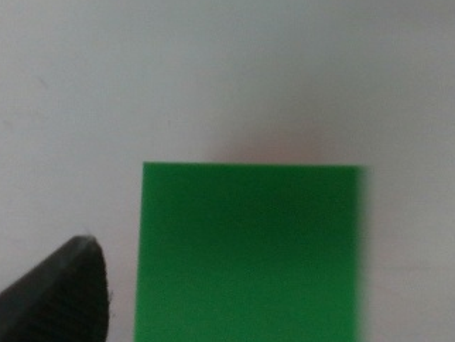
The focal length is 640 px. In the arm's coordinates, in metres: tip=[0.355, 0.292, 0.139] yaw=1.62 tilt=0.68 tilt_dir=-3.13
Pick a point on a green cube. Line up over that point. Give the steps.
Green cube: at (249, 263)
Going straight down, the gripper lands at: (278, 296)
Error right in the picture ~ -0.006 m
Error up in the picture ~ 0.006 m
Picture right, in the arm's axes = (cos(yaw), sin(yaw)) = (cos(1.62), sin(1.62)) = (-0.049, 0.999)
Picture up, in the arm's axes = (-sin(yaw), cos(yaw)) = (-0.999, -0.049)
Move = error right * picture right + error up * picture up = -0.006 * (-0.049, 0.999) + 0.006 * (-0.999, -0.049) = (-0.006, -0.006) m
Goal = tip + move = (0.355, 0.292) + (-0.006, -0.006) = (0.349, 0.286) m
Length of the move = sqrt((-0.006)**2 + (-0.006)**2) = 0.008 m
Lined up already (within 0.02 m)? 0.008 < 0.02, so yes
